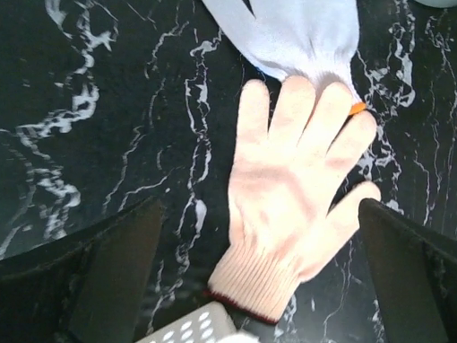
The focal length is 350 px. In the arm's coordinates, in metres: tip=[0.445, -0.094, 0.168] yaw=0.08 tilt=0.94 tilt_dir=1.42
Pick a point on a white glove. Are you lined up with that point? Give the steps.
White glove: at (300, 31)
Spot straight below the gripper: (208, 189)
Offset right in the image ≈ 0.077 m
Offset up in the image ≈ 0.137 m
Image right, in the arm's axes = (cos(yaw), sin(yaw)) = (cos(0.08), sin(0.08)) = (0.997, 0.080)
Image up, in the arm's axes = (-sin(yaw), cos(yaw)) = (-0.080, 0.997)
Move = offset right × image right + offset up × image up = 0.077 × (0.997, 0.080) + 0.137 × (-0.080, 0.997) = (0.066, 0.143) m
Target = tip + move = (0.445, -0.094) + (0.066, 0.143) = (0.511, 0.049) m
Length of the move = √(0.066² + 0.143²) = 0.157 m
Lined up (within 0.02 m)? 0.157 ≥ 0.02, so no
